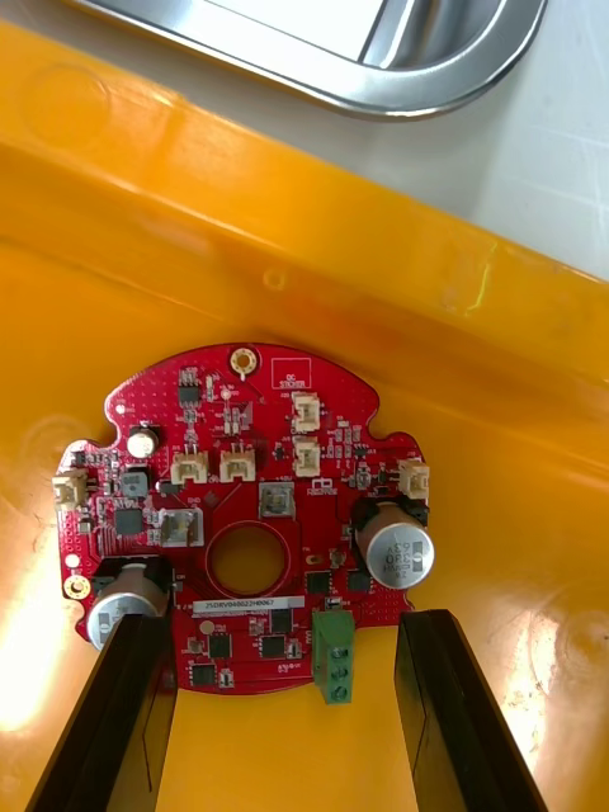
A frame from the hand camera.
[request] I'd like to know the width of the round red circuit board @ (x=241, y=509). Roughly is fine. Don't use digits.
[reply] eight centimetres
